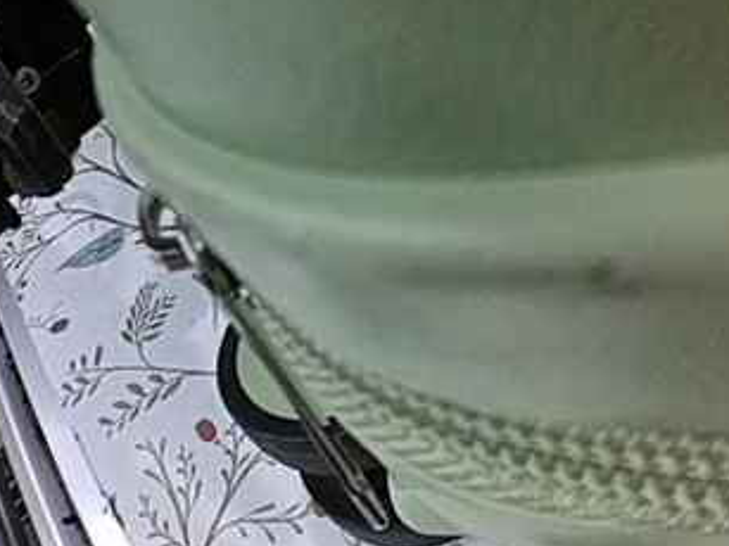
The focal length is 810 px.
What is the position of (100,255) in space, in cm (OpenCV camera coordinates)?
(-9.6, -0.5, 28.6)

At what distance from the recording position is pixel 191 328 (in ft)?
0.799

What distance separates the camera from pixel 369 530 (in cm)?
17.2

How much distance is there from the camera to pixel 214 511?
202mm

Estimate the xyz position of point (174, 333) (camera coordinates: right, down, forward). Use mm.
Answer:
(-58, 19, 246)

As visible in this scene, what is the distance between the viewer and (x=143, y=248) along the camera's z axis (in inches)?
10.95

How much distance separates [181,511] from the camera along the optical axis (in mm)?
206

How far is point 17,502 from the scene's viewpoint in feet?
0.772

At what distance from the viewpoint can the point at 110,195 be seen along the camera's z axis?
0.306m

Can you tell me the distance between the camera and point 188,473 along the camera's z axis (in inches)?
8.38

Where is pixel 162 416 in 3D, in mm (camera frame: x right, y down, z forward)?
(-58, 42, 228)

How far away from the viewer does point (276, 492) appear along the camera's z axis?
0.647ft
